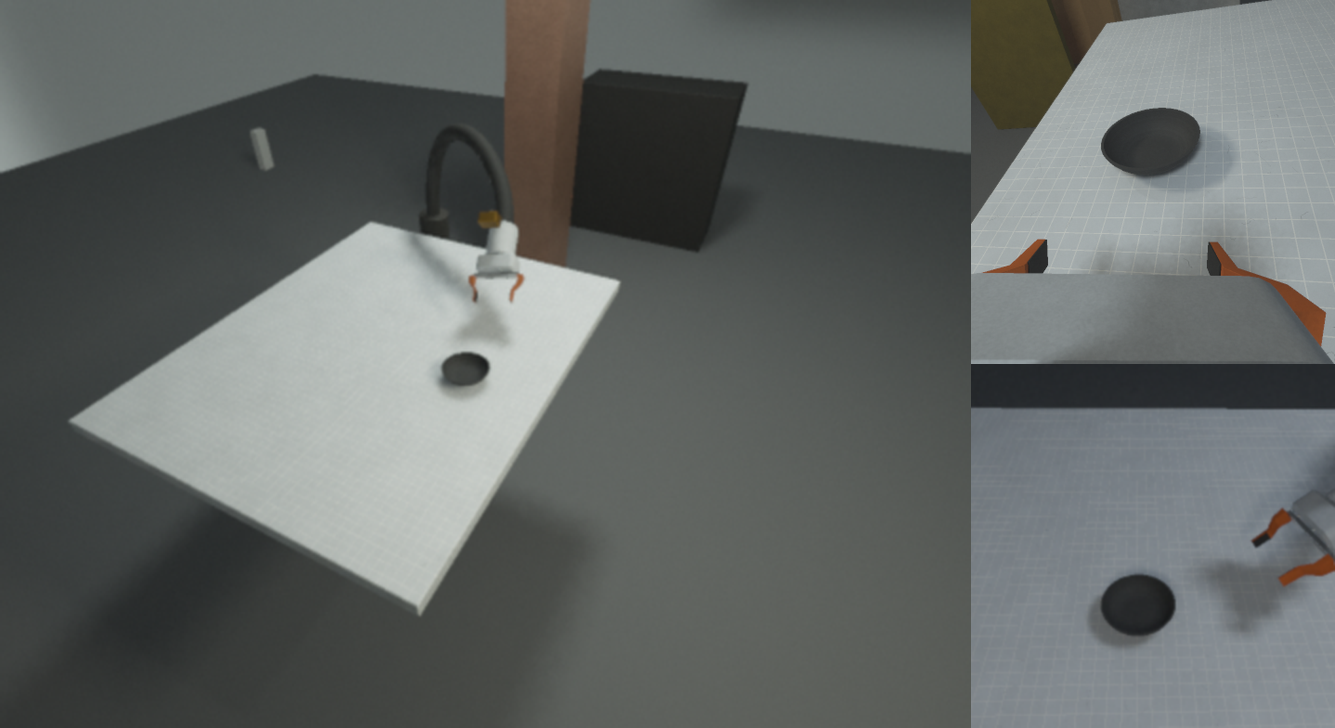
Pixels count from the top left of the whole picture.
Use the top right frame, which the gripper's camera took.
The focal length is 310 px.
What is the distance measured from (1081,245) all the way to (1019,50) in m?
1.452

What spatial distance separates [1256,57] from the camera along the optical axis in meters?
0.434

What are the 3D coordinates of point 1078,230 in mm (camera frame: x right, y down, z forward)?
(-65, 41, 269)

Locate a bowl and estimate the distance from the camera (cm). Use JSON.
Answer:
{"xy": [1150, 140], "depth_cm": 33.5}

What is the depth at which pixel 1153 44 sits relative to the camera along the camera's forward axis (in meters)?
0.531

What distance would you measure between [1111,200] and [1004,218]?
0.342 ft

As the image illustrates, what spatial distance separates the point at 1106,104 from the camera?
0.415 meters

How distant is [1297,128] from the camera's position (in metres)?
0.314

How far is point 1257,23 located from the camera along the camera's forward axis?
1.703 ft

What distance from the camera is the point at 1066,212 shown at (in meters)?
0.287

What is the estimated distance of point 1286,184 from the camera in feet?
0.872

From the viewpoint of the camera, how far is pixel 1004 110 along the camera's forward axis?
169.1 centimetres

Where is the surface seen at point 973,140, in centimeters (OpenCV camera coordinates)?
(-102.7, -23.6, 176.2)

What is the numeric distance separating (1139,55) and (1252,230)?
1.246ft

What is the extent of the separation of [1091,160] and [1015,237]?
109mm
